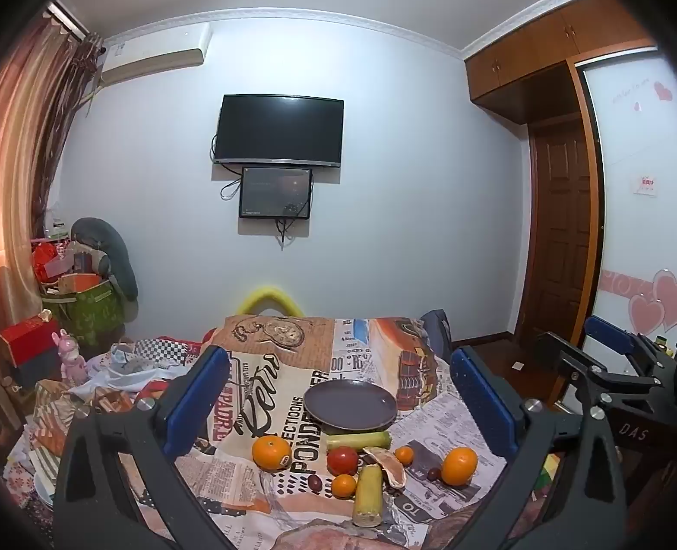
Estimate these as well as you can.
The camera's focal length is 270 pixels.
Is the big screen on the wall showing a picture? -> No, it's dark.
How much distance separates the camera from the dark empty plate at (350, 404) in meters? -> 0.5
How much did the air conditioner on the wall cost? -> Can't tell from the photo.
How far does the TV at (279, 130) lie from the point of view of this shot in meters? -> 1.3
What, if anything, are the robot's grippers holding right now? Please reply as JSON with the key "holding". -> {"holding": null}
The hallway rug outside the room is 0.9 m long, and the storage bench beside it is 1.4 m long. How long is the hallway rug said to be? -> The hallway rug is said to be 0.9 m long.
